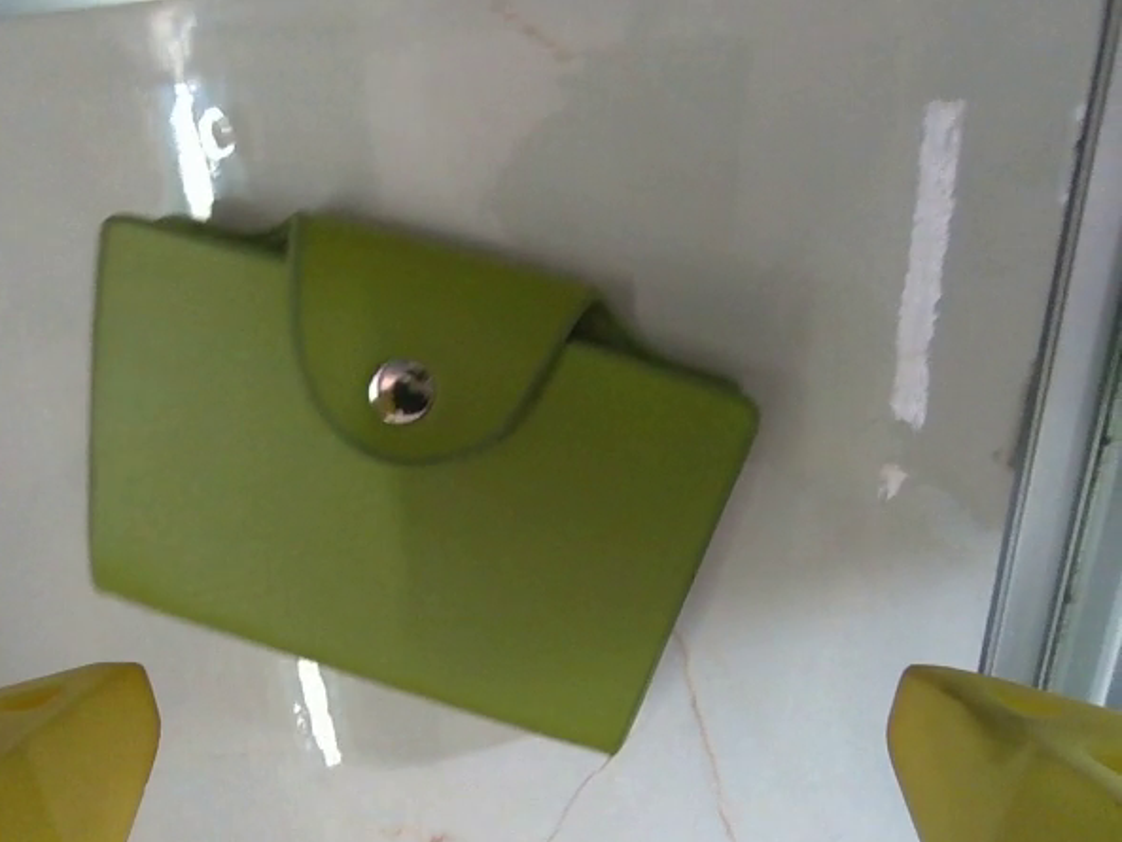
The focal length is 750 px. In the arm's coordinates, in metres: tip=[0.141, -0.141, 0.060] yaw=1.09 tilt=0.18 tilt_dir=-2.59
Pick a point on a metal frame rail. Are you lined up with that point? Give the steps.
Metal frame rail: pixel (1047, 456)
Going straight down, the gripper lands at: (553, 567)
Gap right in the image: about 0.081 m
Gap up in the image: about 0.018 m
Image right, in the arm's axes = (cos(yaw), sin(yaw)) = (cos(1.09), sin(1.09)) = (0.462, 0.887)
Image up, in the arm's axes = (-sin(yaw), cos(yaw)) = (-0.887, 0.462)
Move = gap right * image right + gap up * image up = 0.081 * (0.462, 0.887) + 0.018 * (-0.887, 0.462) = (0.021, 0.080) m
New position = tip + move = (0.141, -0.141) + (0.021, 0.080) = (0.162, -0.061) m
Distance to move = sqrt(0.021^2 + 0.080^2) = 0.083 m
Lined up (within 0.02 m)? 0.083 >= 0.02, so no
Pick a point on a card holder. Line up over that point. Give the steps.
Card holder: pixel (386, 530)
Going straight down, the gripper lands at: (553, 567)
Gap right in the image: about -0.027 m
Gap up in the image: about 0.005 m
Image right, in the arm's axes = (cos(yaw), sin(yaw)) = (cos(1.09), sin(1.09)) = (0.462, 0.887)
Image up, in the arm's axes = (-sin(yaw), cos(yaw)) = (-0.887, 0.462)
Move = gap right * image right + gap up * image up = -0.027 * (0.462, 0.887) + 0.005 * (-0.887, 0.462) = (-0.017, -0.022) m
New position = tip + move = (0.141, -0.141) + (-0.017, -0.022) = (0.124, -0.163) m
Distance to move = sqrt((-0.017)^2 + (-0.022)^2) = 0.028 m
Lined up to begin with (within 0.02 m)? 0.028 >= 0.02, so no
